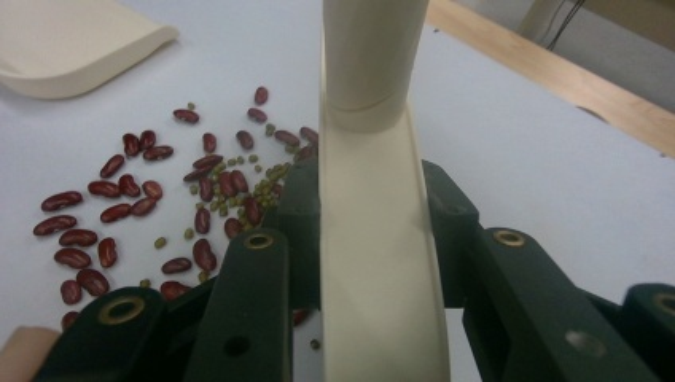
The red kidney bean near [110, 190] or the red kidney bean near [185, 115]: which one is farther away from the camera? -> The red kidney bean near [185, 115].
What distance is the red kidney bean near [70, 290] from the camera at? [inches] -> ~5.9 inches.
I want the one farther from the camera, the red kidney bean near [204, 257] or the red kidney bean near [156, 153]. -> The red kidney bean near [156, 153].
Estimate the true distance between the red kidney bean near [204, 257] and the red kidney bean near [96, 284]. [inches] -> ~1.8 inches.
